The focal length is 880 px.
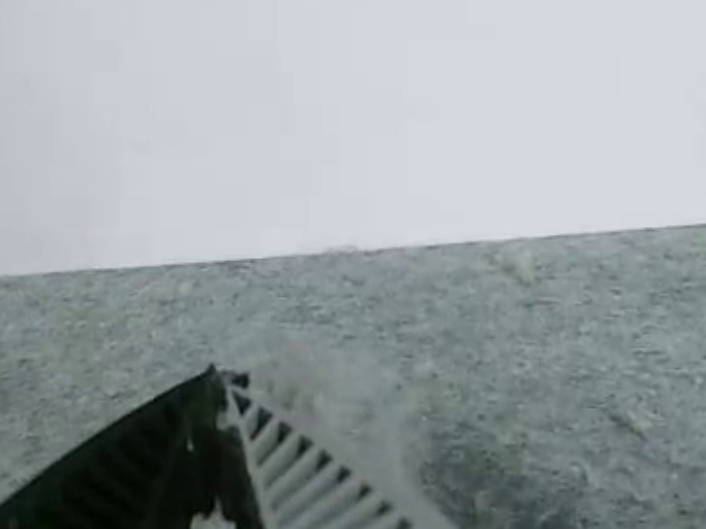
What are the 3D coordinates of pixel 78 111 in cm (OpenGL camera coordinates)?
(-13.7, 7.7, -42.8)

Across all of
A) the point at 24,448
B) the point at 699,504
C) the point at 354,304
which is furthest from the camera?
the point at 354,304

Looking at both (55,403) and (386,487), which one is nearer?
(386,487)

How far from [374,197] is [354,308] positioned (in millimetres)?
72

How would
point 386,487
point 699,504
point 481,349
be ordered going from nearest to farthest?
point 386,487
point 699,504
point 481,349

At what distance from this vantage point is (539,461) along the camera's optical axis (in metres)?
0.322

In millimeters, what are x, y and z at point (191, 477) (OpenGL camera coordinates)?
(-21, -28, -116)

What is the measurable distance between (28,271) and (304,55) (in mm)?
189

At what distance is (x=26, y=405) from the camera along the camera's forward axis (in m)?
0.356

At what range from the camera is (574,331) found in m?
0.397

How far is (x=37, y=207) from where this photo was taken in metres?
0.447

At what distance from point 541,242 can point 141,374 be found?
222mm

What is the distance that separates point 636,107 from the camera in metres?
0.458

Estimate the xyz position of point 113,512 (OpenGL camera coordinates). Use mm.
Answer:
(-27, -28, -97)

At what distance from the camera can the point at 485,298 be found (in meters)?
0.424

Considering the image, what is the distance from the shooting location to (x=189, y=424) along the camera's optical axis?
117 mm

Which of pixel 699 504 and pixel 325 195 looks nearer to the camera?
pixel 699 504

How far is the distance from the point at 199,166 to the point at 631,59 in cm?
21.8

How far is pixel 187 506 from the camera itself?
0.375 feet

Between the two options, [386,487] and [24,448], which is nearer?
[386,487]

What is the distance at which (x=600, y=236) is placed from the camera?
476mm

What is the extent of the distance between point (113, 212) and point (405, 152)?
6.12 inches

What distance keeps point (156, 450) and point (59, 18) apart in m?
0.349
